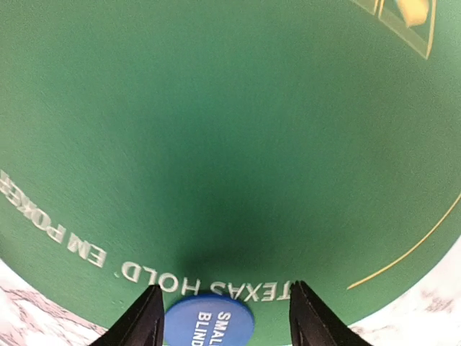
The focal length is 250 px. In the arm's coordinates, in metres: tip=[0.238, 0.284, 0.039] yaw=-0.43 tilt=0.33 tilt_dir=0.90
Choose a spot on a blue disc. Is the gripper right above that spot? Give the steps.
Blue disc: at (207, 320)
Where the gripper would land: (224, 275)
Gap right in the picture ~ -0.009 m
Gap up in the picture ~ -0.026 m
Picture right, in the arm's axes = (cos(yaw), sin(yaw)) = (cos(-0.43), sin(-0.43)) = (0.909, -0.417)
Picture up, in the arm's axes = (-sin(yaw), cos(yaw)) = (0.417, 0.909)
Move = gap right * picture right + gap up * picture up = -0.009 * (0.909, -0.417) + (-0.026) * (0.417, 0.909) = (-0.019, -0.020) m
Target = tip + move = (0.238, 0.284) + (-0.019, -0.020) = (0.219, 0.264) m
Distance to move = sqrt((-0.019)**2 + (-0.020)**2) = 0.028 m
Lined up (within 0.02 m)? 0.028 >= 0.02, so no
